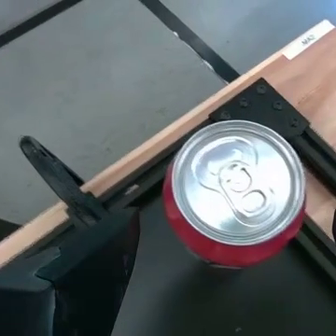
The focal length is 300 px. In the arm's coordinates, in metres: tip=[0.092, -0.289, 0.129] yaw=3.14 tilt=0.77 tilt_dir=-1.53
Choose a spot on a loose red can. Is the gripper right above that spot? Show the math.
Loose red can: at (233, 190)
Going straight down, the gripper lands at: (235, 223)
Offset right in the picture: about -0.001 m
Offset up in the picture: about 0.012 m
Picture right, in the arm's axes = (cos(yaw), sin(yaw)) = (cos(3.14), sin(3.14)) = (-1.000, 0.002)
Picture up, in the arm's axes = (-sin(yaw), cos(yaw)) = (-0.002, -1.000)
Move = offset right * picture right + offset up * picture up = -0.001 * (-1.000, 0.002) + 0.012 * (-0.002, -1.000) = (0.001, -0.012) m
Target = tip + move = (0.092, -0.289) + (0.001, -0.012) = (0.093, -0.301) m
Distance to move = sqrt(0.001^2 + (-0.012)^2) = 0.012 m
Lined up (within 0.02 m)? 0.012 < 0.02, so yes
